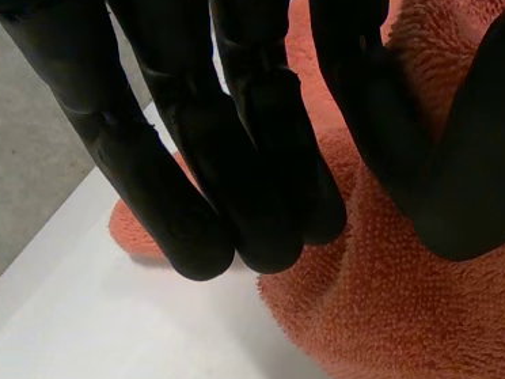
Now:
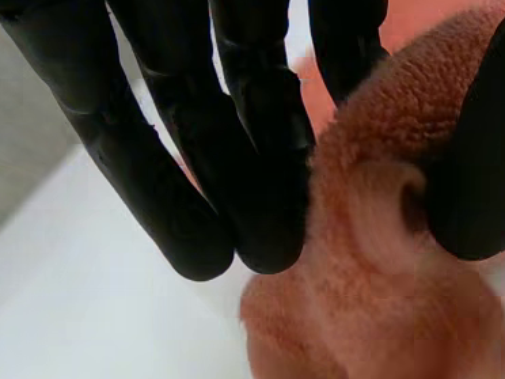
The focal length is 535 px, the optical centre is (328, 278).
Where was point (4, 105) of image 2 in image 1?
[11, 136]
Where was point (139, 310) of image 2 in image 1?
[125, 310]
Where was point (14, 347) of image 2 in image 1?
[4, 371]
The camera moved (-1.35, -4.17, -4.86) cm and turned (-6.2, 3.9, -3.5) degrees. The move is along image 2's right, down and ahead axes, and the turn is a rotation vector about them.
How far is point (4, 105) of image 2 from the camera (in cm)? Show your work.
Match in image 1: (11, 136)
Lens distortion: small
Corrected for the turn = (11, 136) rotated by (6.2, -3.9, 3.5) degrees = (-42, 42)
Disparity in y = 42 − 105 = -63 px
Pixels from centre = 42 − 278 = -236 px
Depth = (focal length × move down − pixels from centre × move ahead) ÷ disparity = (535 × (-4.17) − (-236) × (-4.86)) ÷ (-63) = (-2230.95 − 1146.96) ÷ (-63) = -3377.91 ÷ (-63) = 53.6 cm
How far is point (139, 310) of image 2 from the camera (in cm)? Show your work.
Match in image 1: (125, 310)
Lens distortion: small
Corrected for the turn = (125, 310) rotated by (6.2, -3.9, 3.5) degrees = (82, 238)
Disparity in y = 238 − 310 = -72 px
Pixels from centre = 238 − 278 = -40 px
Depth = (focal length × move down − pixels from centre × move ahead) ÷ disparity = (535 × (-4.17) − (-40) × (-4.86)) ÷ (-72) = (-2230.95 − 194.4) ÷ (-72) = -2425.35 ÷ (-72) = 33.7 cm
